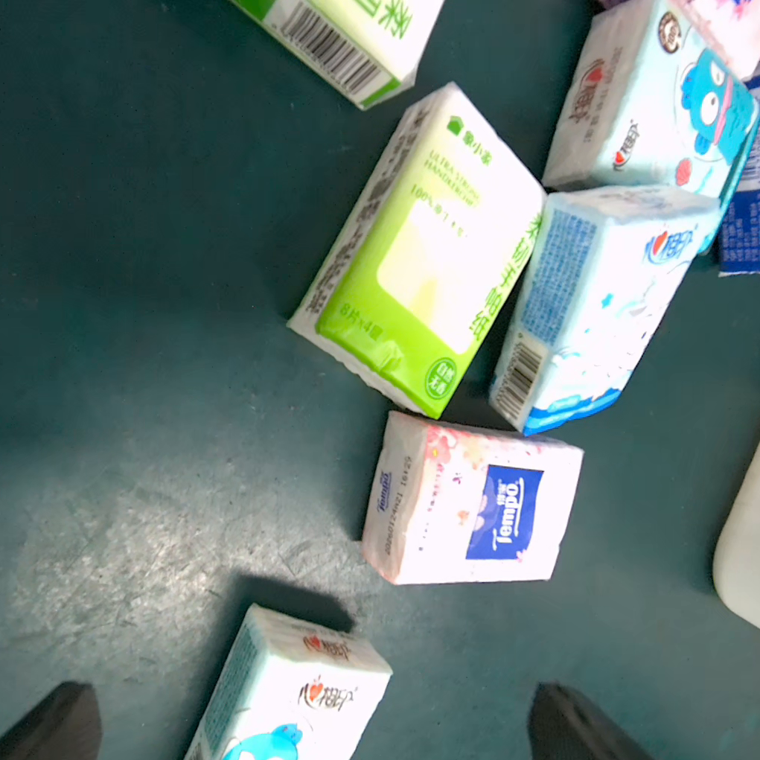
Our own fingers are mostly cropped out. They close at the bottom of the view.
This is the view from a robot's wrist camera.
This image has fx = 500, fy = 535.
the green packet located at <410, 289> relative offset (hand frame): right 0.025m, up 0.059m, forward 0.078m
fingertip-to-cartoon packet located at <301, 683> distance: 0.068m
